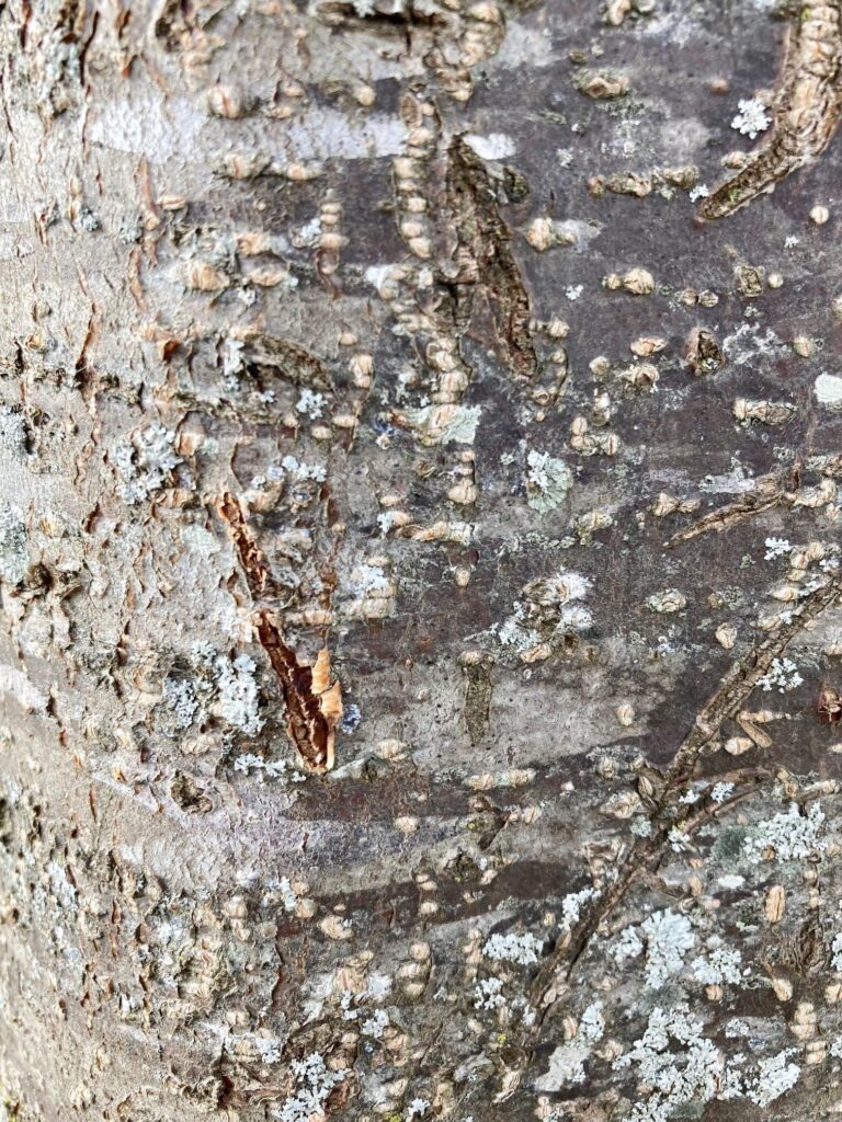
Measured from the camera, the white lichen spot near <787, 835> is 31.8 centimeters away.
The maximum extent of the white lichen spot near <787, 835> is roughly 2.0 centimeters.
